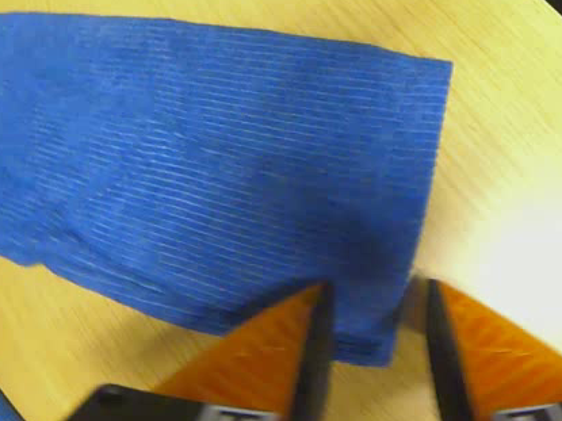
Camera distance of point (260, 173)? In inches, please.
6.9
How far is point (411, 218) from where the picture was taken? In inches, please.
6.3
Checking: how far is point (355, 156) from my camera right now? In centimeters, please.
16.8
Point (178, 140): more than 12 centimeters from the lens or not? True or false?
true
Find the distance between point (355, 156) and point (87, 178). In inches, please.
5.0
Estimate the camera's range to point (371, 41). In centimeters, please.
17.5
